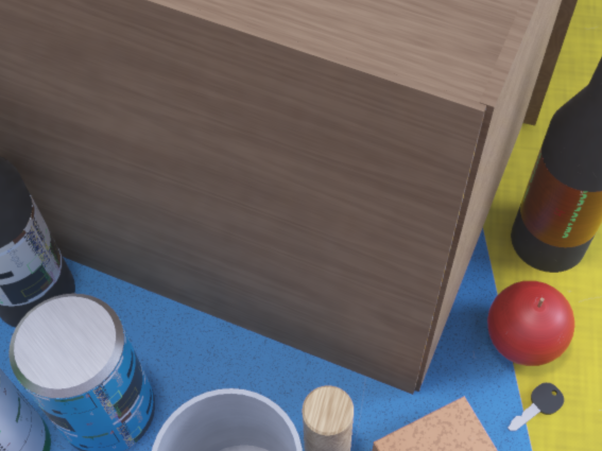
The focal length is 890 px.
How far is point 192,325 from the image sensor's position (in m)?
0.663

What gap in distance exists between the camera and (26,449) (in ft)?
1.893

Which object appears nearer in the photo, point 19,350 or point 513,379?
point 19,350

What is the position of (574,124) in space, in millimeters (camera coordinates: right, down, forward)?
(172, -63, 553)

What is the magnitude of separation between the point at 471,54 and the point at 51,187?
0.328 metres

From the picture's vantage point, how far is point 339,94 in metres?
0.383

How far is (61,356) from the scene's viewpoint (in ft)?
1.712

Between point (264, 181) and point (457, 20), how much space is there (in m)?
0.142

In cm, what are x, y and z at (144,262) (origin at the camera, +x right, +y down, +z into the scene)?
(-11.0, 2.6, 63.5)

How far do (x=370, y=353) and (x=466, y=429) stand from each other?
8.2 centimetres

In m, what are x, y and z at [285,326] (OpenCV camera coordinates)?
(-0.011, 0.070, 0.625)

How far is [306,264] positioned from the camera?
0.531 meters

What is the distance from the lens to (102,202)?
57.9cm

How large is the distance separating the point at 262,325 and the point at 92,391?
0.508 ft

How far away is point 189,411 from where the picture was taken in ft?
1.731

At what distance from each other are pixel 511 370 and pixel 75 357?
0.306 meters

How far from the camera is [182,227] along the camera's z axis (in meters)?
0.561

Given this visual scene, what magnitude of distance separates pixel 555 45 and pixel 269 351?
1.028 feet

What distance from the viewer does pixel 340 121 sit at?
39.8 centimetres
